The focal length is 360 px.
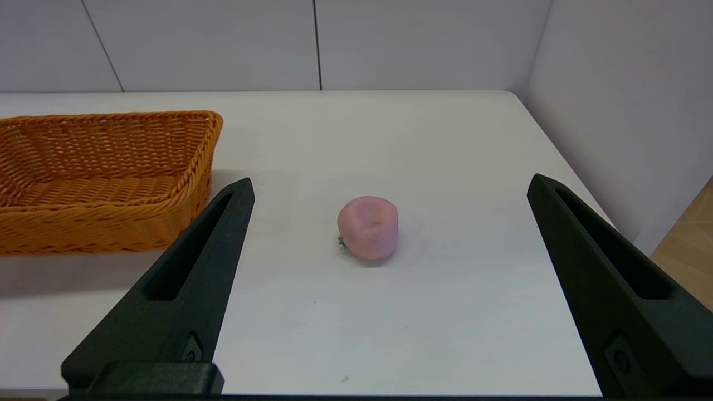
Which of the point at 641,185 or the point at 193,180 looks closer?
the point at 193,180

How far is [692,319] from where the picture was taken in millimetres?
70

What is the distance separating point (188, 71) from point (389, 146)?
1.475 feet

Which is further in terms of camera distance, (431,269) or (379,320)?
(431,269)

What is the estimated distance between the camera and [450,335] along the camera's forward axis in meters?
0.302

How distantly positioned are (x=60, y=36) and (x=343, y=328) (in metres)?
0.781

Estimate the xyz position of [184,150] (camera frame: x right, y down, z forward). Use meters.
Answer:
(-0.226, -0.066, 0.466)

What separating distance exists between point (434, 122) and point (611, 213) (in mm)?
284

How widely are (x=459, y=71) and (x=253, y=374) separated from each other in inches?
24.13

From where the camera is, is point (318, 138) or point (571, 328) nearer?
point (571, 328)

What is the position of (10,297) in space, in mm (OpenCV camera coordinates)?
(-337, 94, 348)

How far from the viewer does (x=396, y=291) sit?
0.339 m

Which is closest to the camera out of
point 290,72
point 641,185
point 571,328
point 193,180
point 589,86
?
point 571,328

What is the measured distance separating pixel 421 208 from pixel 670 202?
25.3 centimetres

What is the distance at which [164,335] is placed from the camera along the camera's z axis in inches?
2.63

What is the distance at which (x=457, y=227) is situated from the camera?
1.322 feet

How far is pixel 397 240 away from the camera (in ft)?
1.278

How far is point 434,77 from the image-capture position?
2.251 feet

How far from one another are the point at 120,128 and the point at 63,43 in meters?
0.407

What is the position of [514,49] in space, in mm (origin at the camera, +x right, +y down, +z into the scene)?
(282, -273, 644)

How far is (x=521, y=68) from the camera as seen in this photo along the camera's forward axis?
0.667 m

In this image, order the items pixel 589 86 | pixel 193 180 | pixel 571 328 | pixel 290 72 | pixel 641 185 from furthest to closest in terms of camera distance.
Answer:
pixel 290 72, pixel 589 86, pixel 641 185, pixel 193 180, pixel 571 328

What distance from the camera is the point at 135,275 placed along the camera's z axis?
0.362 metres
